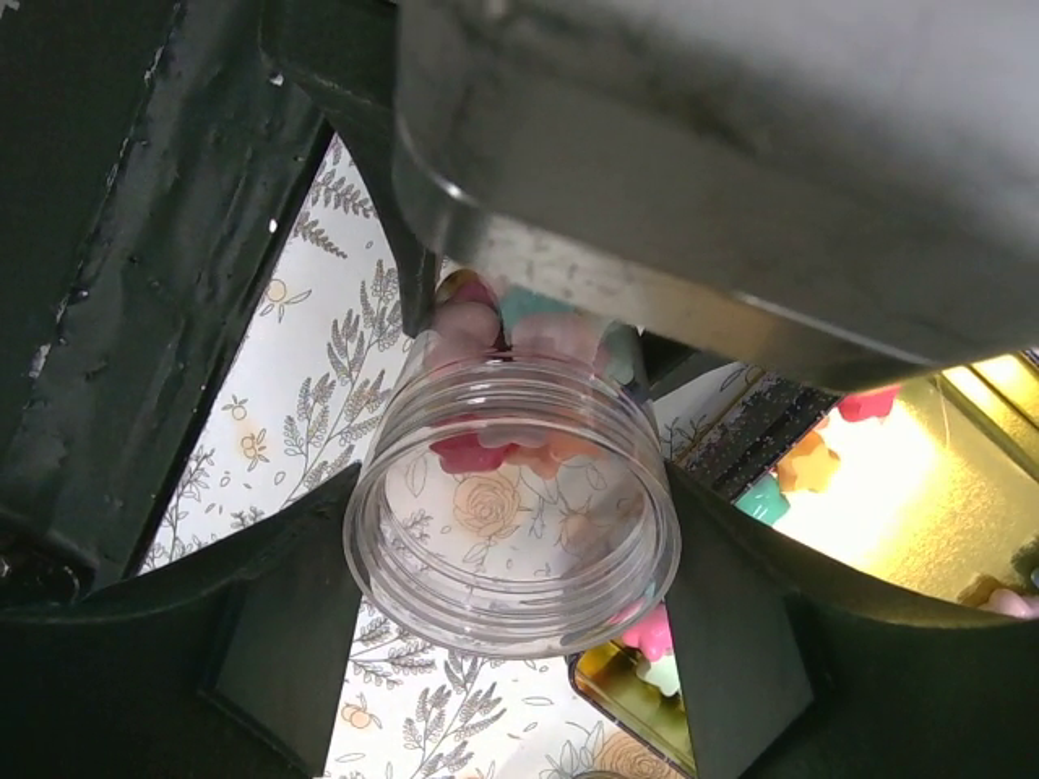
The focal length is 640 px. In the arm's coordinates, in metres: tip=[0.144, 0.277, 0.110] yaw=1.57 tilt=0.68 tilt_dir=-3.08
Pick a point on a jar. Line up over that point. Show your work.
Jar: pixel (510, 528)
Where the gripper would land: (514, 478)
Gap right in the picture ≈ -0.001 m
Gap up in the picture ≈ -0.009 m
Picture right, in the arm's axes = (cos(yaw), sin(yaw)) = (cos(1.57), sin(1.57)) = (0.001, 1.000)
Picture up, in the arm's axes = (-sin(yaw), cos(yaw)) = (-1.000, 0.001)
Move = gap right × picture right + gap up × picture up = -0.001 × (0.001, 1.000) + (-0.009) × (-1.000, 0.001) = (0.009, -0.001) m
Target = tip + move = (0.144, 0.277) + (0.009, -0.001) = (0.153, 0.276) m
Distance to move = √(0.009² + (-0.001)²) = 0.009 m
Already lined up (within 0.02 m)? 0.009 < 0.02, so yes
